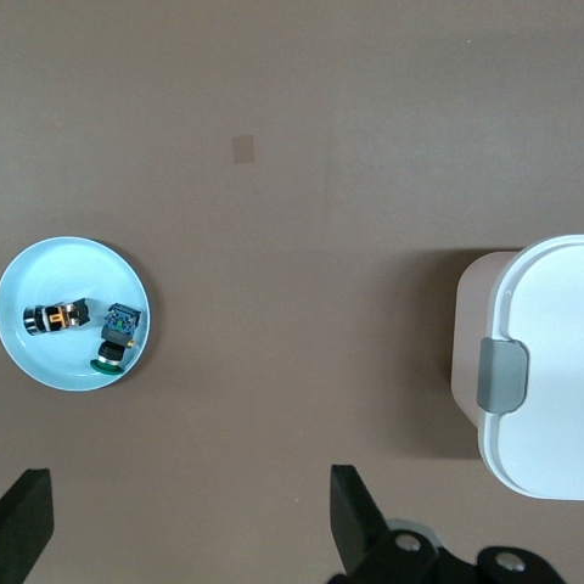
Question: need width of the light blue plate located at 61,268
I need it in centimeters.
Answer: 18.6cm.

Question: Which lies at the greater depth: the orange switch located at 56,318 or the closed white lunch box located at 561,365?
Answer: The orange switch.

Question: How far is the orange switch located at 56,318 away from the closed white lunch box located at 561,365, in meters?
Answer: 0.497m.

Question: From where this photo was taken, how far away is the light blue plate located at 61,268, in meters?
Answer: 0.557m.

